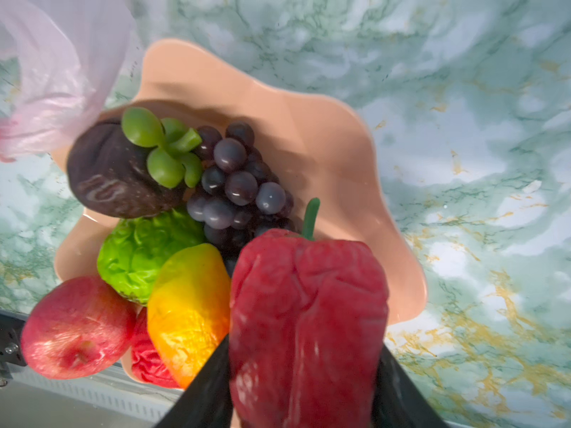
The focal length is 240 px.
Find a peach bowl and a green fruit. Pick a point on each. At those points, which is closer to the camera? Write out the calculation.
Peach bowl: at (313, 137), depth: about 13.6 cm
Green fruit: at (142, 127), depth: about 11.6 cm
Comparison: 11.6 < 13.6
Answer: green fruit
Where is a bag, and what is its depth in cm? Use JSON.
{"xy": [66, 39], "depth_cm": 11.3}
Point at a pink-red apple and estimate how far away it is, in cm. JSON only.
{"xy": [77, 330], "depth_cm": 14.8}
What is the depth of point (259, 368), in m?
0.068
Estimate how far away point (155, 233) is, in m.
0.153
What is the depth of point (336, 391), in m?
0.065
